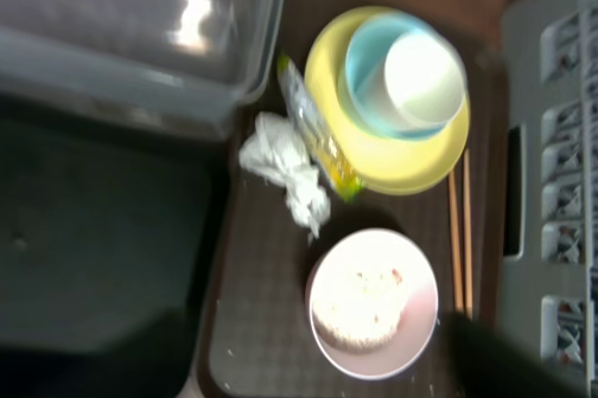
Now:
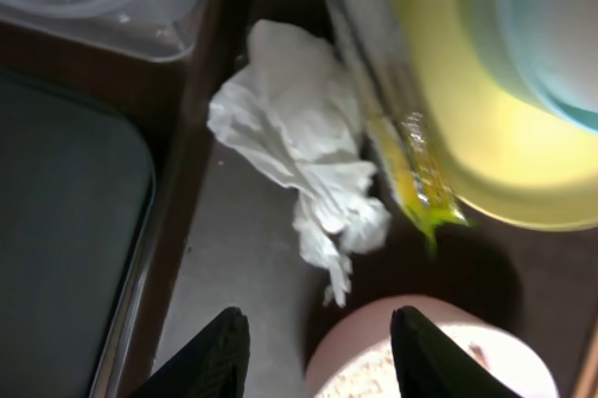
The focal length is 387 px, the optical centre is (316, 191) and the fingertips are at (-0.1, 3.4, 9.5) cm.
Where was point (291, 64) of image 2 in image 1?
[276, 128]
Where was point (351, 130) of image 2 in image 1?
[305, 155]
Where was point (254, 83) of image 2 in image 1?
[259, 139]
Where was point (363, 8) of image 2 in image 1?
[303, 103]
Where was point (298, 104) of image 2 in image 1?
[282, 145]
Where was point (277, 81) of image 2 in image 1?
[270, 137]
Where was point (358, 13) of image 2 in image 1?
[302, 106]
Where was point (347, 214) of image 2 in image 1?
[311, 194]
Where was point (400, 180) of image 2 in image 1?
[331, 171]
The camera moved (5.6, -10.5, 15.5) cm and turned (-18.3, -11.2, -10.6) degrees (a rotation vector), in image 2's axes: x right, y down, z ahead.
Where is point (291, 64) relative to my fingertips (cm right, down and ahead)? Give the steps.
In image 1: (276, 128)
Lens distortion: small
Without the rotation = (276, 128) rotated by (18.3, 11.2, 10.6) degrees = (378, -11)
Disparity in x = 378 - 291 = 87 px
Pixels from centre = 378 - 316 = 62 px
Depth = (focal length × move right - pixels from centre × move ahead) / disparity = (387 × 5.6 - 62 × 15.5) / 87 = (2167.2 - 961) / 87 = 1206.2 / 87 = 13.9 cm
Right of the camera = (x - centre x) × depth / focal length = (291 - 316) × 13.9 / 387 = -0.9 cm
Down from the camera = (y - centre y) × depth / focal length = (64 - 191) × 13.9 / 387 = -4.6 cm
From the fingertips = (right, down, depth) - fingertips = (-0.9, -4.6, 13.9) - (-0.1, 3.4, 9.5) = (-0.8, -8.0, 4.4) cm
Between the fingers? no
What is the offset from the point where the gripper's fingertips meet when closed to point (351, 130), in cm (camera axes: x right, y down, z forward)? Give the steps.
In image 1: (305, 155)
Lens distortion: small
Without the rotation = (305, 155) rotated by (18.3, 11.2, 10.6) degrees = (404, 26)
Disparity in y = 26 - 130 = -104 px
Pixels from centre = 26 - 191 = -165 px
Depth = (focal length × move down - pixels from centre × move ahead) / disparity = (387 × (-10.5) - (-165) × 15.5) / (-104) = (-4063.5 - (-2557.5)) / (-104) = -1506 / (-104) = 14.5 cm
Right of the camera = (x - centre x) × depth / focal length = (351 - 316) × 14.5 / 387 = 1.3 cm
Down from the camera = (y - centre y) × depth / focal length = (130 - 191) × 14.5 / 387 = -2.3 cm
From the fingertips = (right, down, depth) - fingertips = (1.3, -2.3, 14.5) - (-0.1, 3.4, 9.5) = (1.4, -5.7, 5.0) cm
Between the fingers? no
